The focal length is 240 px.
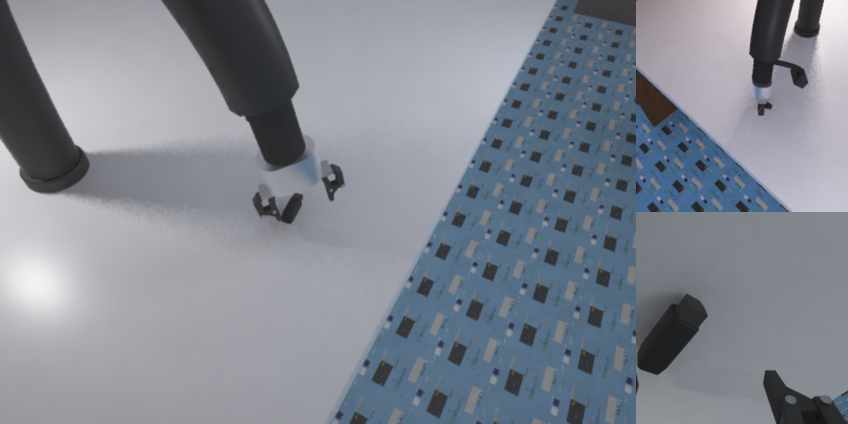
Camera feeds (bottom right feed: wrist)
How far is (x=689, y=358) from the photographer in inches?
5.65

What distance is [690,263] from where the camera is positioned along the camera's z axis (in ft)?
0.358

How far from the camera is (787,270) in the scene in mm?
132

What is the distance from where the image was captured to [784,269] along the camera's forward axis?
0.130 m

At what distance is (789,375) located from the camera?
188 mm

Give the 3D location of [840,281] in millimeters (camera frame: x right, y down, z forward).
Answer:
(56, -21, 150)

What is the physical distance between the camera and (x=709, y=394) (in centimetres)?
17.1

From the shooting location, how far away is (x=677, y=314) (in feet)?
0.357

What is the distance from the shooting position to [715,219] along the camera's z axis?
102mm

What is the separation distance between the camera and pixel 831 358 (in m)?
0.193

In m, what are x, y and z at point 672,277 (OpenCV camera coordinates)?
(-0.033, -0.020, 0.110)
